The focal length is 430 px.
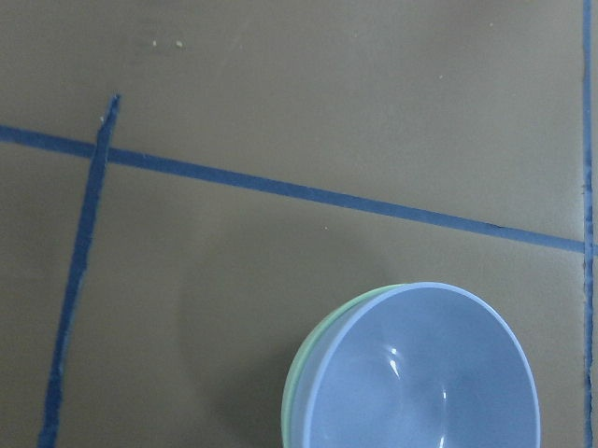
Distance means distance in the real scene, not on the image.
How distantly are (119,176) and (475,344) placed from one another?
0.822 ft

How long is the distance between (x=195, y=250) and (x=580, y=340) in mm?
324

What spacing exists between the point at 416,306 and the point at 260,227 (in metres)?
0.11

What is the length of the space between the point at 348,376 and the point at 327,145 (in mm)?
161

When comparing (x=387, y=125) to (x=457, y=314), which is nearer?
(x=457, y=314)

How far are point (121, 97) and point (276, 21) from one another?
124mm

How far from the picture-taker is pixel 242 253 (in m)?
0.29

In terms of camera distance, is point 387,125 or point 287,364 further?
point 387,125

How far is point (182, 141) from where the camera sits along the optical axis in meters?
0.29

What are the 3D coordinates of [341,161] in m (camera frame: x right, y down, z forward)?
(0.031, -0.047, 0.315)

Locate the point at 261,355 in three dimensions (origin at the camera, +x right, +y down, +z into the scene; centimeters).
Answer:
(-2.5, 8.4, 28.1)

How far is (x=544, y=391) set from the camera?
0.34 m

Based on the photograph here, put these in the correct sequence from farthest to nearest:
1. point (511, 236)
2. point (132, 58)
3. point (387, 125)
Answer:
point (511, 236), point (387, 125), point (132, 58)

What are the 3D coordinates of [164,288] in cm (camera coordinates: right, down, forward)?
(-8.3, 3.9, 27.0)

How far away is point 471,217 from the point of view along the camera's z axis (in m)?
0.34

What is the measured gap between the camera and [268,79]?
0.31 meters

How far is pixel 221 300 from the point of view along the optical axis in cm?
27.8

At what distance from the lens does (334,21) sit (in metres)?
0.33

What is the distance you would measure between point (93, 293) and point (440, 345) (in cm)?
22.1

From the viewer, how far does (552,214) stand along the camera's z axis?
1.190ft

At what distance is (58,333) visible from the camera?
9.91 inches

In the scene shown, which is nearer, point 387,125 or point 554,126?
point 387,125

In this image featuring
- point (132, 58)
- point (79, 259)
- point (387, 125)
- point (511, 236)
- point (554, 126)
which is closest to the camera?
point (79, 259)
